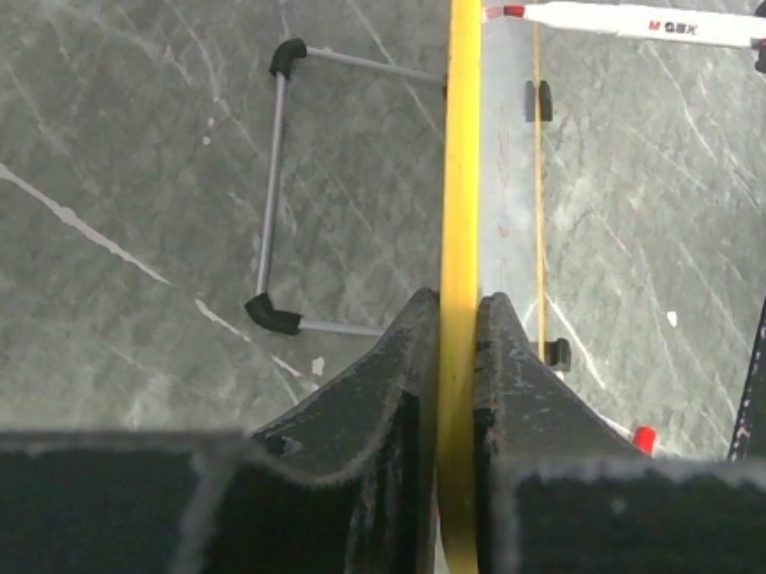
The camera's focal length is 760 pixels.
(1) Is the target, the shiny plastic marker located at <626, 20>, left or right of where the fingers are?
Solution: right
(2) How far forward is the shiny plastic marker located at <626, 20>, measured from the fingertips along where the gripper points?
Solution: 11.0 centimeters
